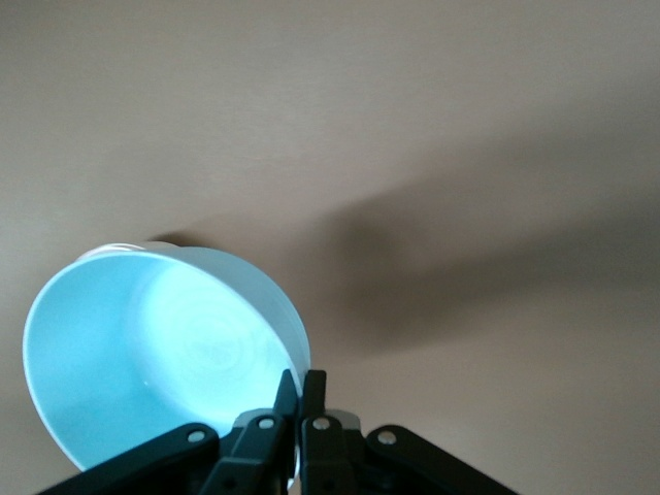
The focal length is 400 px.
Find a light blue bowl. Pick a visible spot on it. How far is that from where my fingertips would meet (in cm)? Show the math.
Where the fingertips would meet: at (306, 394), depth ≈ 16.4 cm
Light blue bowl: at (145, 342), depth ≈ 19.4 cm
Forward = object depth - fingertip depth = 19.4 - 16.4 = 3.0 cm
Right of the fingertips ≈ -8.0 cm
Down from the fingertips ≈ -1.4 cm
Total distance = sqrt(forward^2 + right^2 + down^2) = sqrt(3.0^2 + (-8.0)^2 + (-1.4)^2) = 8.7 cm
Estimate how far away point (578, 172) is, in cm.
25.2
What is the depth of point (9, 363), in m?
0.430
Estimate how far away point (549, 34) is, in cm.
23.5
